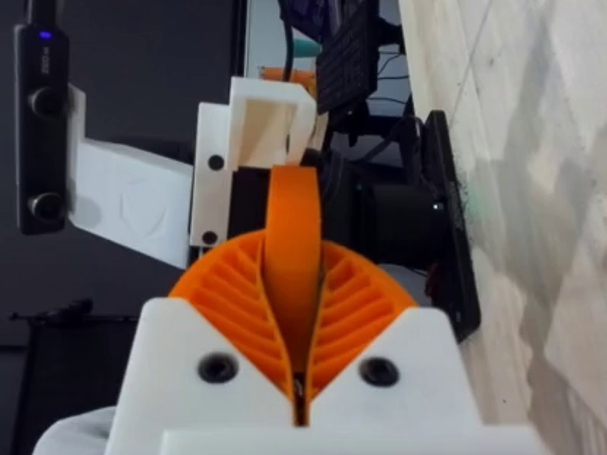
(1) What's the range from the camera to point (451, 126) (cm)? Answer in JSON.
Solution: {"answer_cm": 48.5}
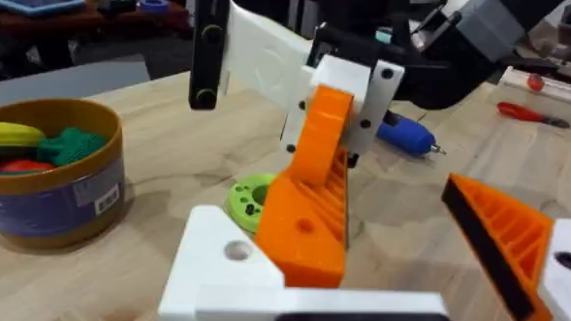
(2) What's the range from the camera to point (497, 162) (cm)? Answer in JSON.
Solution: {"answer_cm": 56.0}
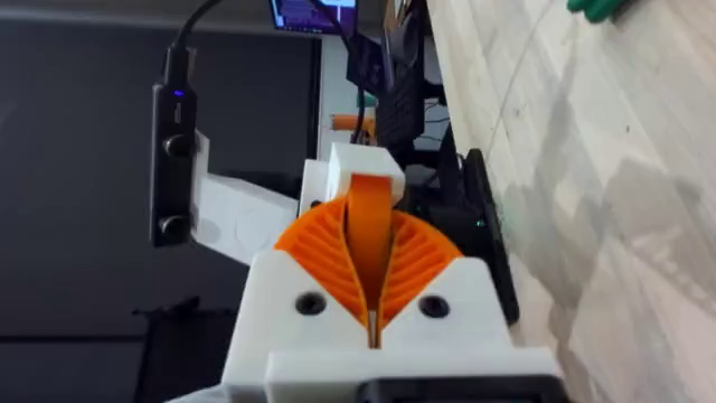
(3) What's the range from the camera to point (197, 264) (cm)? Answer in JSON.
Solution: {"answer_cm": 235.9}
